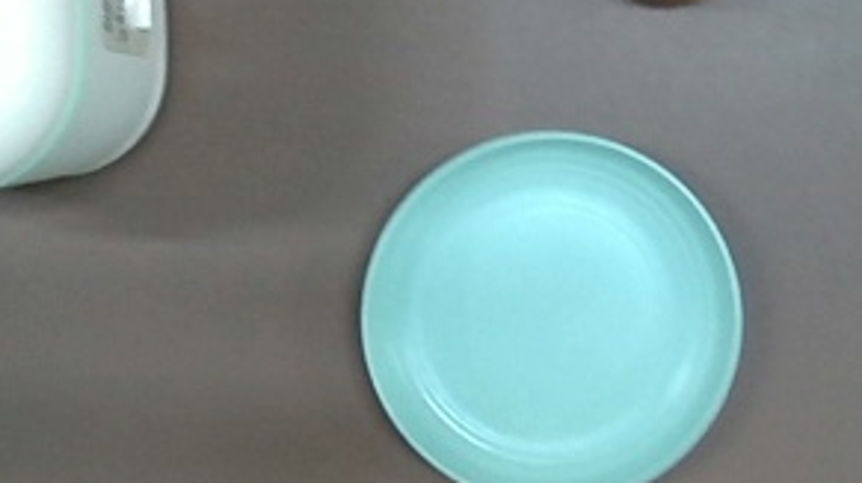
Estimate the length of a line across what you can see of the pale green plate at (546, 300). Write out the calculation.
True span ≈ 19.7 cm
Opposite edges: (362, 320), (739, 320)
Span in pixels = 739 − 362 = 377 px
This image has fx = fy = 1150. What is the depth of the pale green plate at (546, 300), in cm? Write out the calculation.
Distance from the camera = focal length × true span / span in pixels = 1150 × 19.7 / 377 = 60.1 cm
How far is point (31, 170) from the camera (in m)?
0.481
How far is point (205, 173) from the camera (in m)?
0.615
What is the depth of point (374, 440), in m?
0.627
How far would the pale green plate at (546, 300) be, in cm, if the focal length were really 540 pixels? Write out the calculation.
Distance from the camera = focal length × true span / span in pixels = 540 × 19.7 / 377 = 28.2 cm
